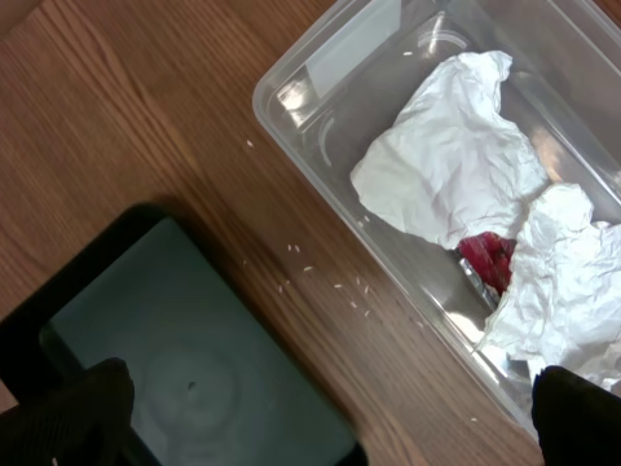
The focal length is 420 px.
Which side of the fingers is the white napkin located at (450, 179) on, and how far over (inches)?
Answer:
3.3 inches to the right.
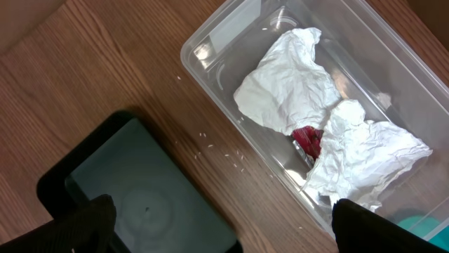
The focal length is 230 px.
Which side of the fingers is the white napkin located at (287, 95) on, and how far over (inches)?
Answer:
3.3 inches to the right.
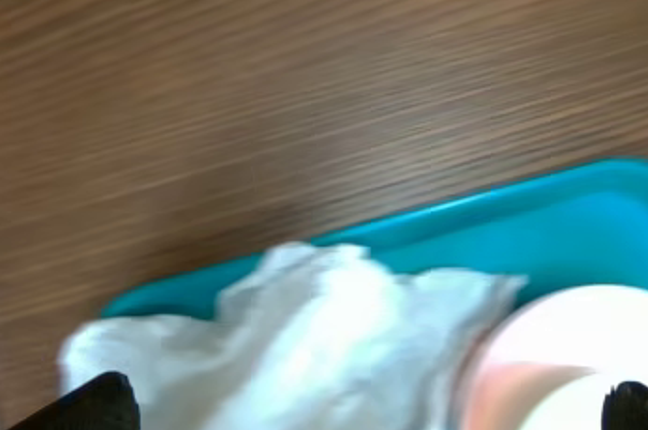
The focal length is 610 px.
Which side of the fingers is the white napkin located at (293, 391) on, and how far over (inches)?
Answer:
1.3 inches to the left.
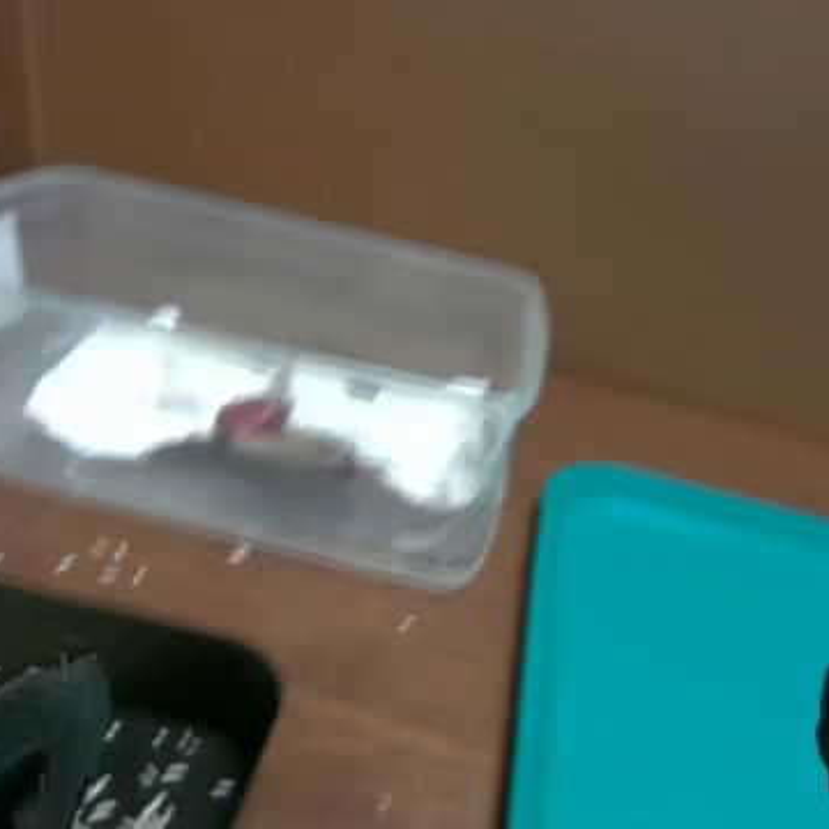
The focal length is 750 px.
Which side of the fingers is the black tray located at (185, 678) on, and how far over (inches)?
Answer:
3.9 inches to the left.
